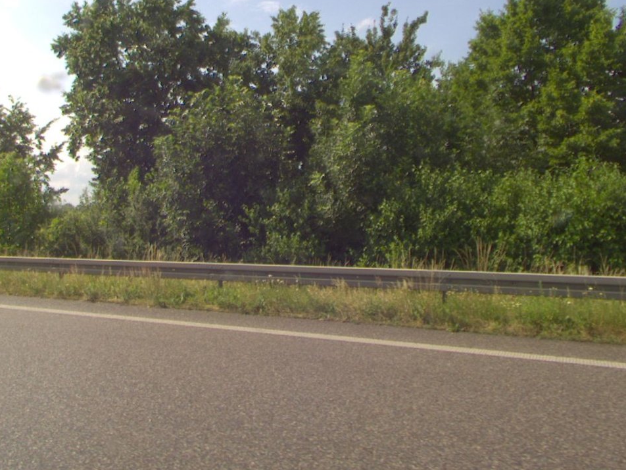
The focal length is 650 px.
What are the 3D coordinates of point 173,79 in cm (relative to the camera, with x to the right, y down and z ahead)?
(-483, -515, 2172)

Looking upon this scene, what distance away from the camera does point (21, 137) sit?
34.7 metres

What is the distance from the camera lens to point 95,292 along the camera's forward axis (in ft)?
39.9

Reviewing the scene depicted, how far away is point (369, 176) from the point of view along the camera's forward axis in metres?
13.9

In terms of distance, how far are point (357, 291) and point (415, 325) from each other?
3.92 ft

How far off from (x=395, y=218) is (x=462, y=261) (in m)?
1.62

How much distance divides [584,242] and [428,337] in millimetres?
4333

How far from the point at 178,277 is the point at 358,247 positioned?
169 inches

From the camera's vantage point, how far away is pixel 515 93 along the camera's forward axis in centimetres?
1977

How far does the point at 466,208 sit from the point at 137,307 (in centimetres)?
661

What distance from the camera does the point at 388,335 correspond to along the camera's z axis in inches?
354

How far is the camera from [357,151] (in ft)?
45.9

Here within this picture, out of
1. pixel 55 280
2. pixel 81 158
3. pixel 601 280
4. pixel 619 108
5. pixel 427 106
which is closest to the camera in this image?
pixel 601 280

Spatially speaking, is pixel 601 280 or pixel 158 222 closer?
pixel 601 280

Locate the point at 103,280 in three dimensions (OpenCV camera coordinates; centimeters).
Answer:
(-432, 92, 1288)

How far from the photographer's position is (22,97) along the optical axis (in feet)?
120

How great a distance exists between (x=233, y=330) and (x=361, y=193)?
228 inches

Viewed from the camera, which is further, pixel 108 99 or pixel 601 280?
pixel 108 99

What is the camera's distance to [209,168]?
51.0 ft

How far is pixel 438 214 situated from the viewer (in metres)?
13.2

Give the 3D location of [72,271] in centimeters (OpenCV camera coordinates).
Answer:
(-513, 76, 1317)

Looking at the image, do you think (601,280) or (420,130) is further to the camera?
(420,130)

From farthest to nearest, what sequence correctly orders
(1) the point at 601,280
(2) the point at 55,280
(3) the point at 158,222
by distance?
(3) the point at 158,222, (2) the point at 55,280, (1) the point at 601,280
